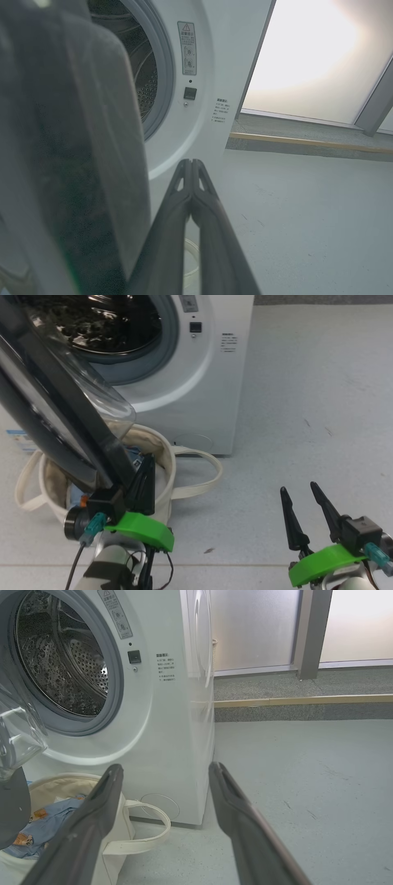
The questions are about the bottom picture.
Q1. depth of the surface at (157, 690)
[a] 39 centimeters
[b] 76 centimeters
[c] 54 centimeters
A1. [a] 39 centimeters

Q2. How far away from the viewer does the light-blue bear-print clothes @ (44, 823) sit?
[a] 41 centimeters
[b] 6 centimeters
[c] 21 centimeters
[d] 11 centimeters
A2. [a] 41 centimeters

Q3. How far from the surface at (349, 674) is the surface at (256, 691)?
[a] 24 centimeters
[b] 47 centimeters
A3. [b] 47 centimeters

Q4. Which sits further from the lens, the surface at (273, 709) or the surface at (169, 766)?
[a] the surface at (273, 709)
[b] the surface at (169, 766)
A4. [a] the surface at (273, 709)

